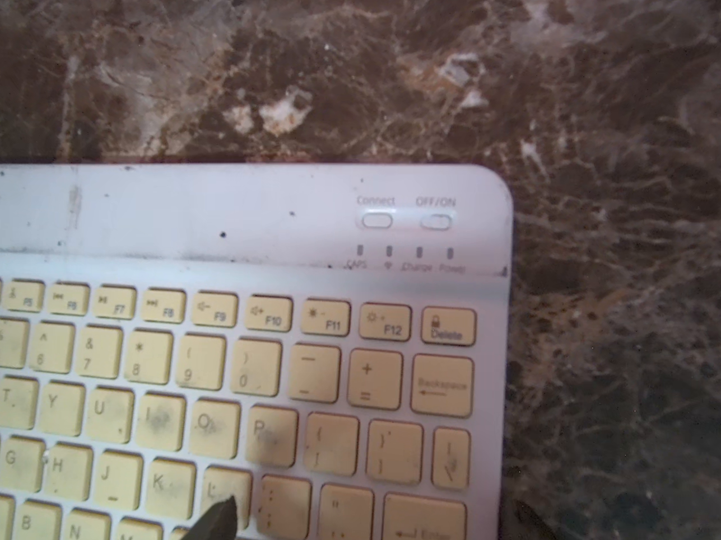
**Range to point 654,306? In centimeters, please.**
approx. 9.5 centimeters

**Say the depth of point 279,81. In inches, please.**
approx. 4.9 inches

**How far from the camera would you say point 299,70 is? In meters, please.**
approx. 0.124 meters

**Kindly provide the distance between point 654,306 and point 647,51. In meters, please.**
approx. 0.065 meters

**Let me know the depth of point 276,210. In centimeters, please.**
approx. 11.4 centimeters

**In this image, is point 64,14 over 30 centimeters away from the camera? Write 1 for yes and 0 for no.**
0

